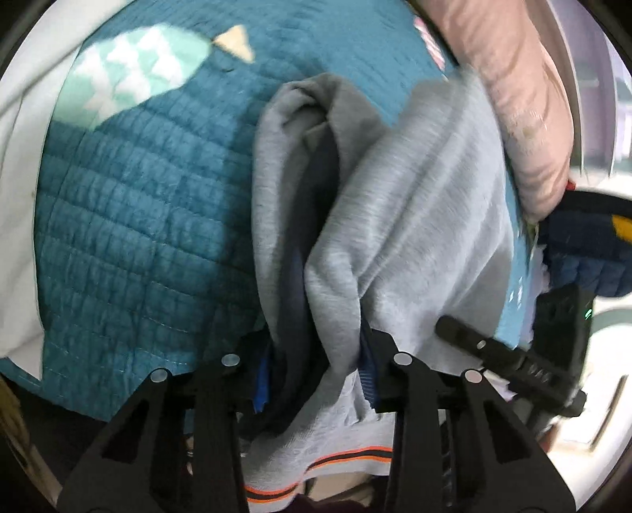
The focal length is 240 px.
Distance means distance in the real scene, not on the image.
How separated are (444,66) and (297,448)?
49.7cm

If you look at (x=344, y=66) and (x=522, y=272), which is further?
(x=522, y=272)

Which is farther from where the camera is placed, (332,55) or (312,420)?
(332,55)

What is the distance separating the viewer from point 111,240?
8.1 centimetres

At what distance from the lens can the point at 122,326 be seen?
0.282 feet

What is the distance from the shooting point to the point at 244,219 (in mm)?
120

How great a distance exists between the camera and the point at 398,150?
0.105 m

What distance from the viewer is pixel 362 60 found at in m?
0.160

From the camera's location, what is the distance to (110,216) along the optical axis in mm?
80

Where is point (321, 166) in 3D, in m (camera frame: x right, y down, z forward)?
(0.002, -0.045, 0.115)

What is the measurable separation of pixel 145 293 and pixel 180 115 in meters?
0.089

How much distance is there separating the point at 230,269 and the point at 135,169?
71 mm

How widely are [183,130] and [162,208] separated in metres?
0.041

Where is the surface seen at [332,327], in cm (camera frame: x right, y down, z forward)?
(0.6, 2.8, 9.2)

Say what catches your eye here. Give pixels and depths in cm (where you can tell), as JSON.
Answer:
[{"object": "grey garment", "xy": [394, 220]}, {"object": "teal quilted bedspread", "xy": [130, 220], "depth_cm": 8.6}, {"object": "pink pillow", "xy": [512, 99]}]

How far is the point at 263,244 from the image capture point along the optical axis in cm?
10.1

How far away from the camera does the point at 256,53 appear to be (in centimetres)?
10.9

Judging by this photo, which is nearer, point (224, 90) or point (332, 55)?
point (224, 90)
